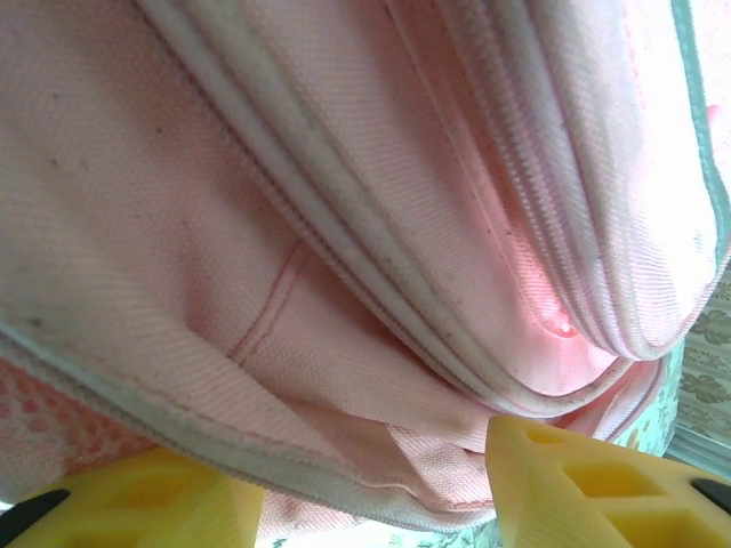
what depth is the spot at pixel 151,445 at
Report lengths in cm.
Looks like 7.3 cm.
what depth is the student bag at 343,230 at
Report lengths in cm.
Looks like 7.4 cm.
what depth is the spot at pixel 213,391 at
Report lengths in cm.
Looks like 6.2 cm.
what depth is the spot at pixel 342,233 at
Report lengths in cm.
Looks like 7.4 cm.
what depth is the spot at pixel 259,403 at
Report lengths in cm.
Looks like 6.6 cm.
